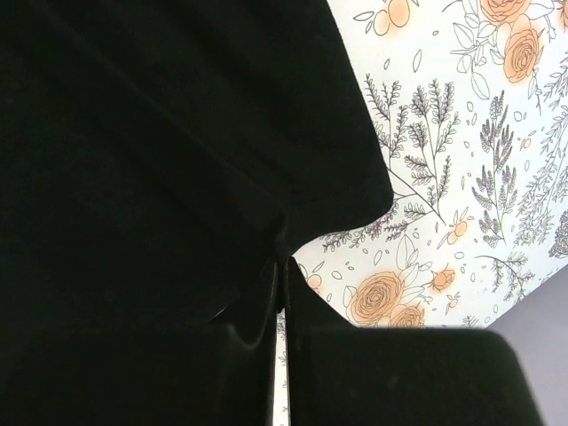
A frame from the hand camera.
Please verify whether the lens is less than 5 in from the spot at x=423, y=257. no
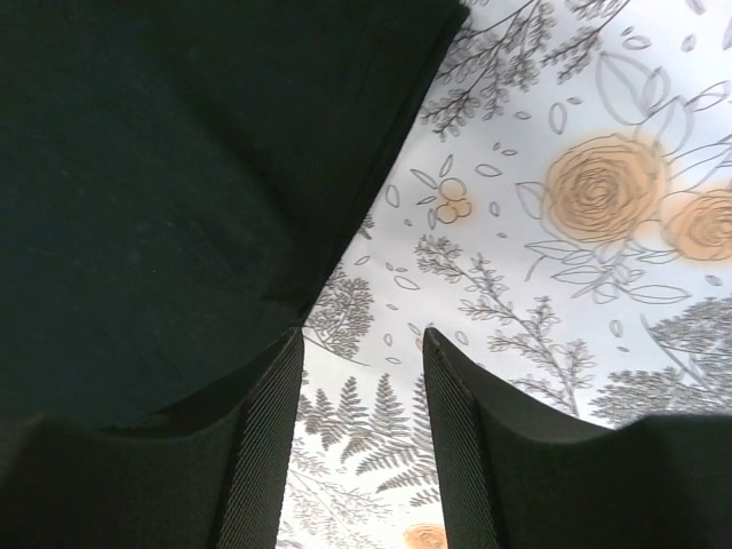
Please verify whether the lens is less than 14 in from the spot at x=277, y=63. yes
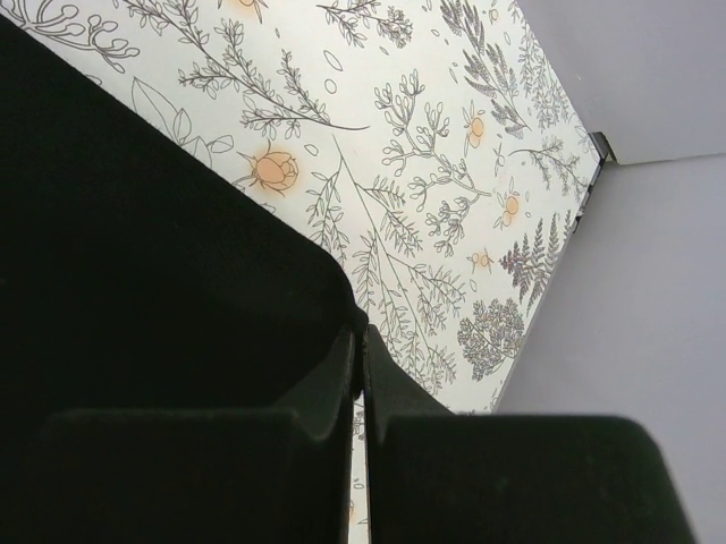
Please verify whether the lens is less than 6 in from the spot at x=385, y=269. no
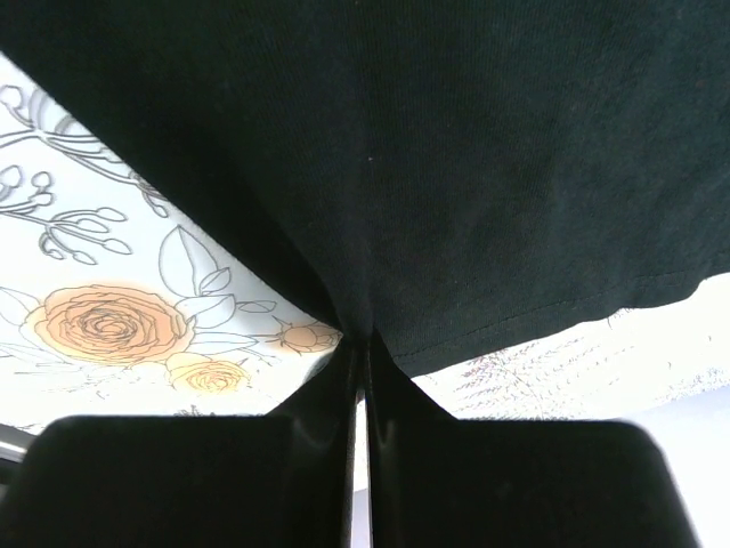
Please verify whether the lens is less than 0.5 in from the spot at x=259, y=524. no
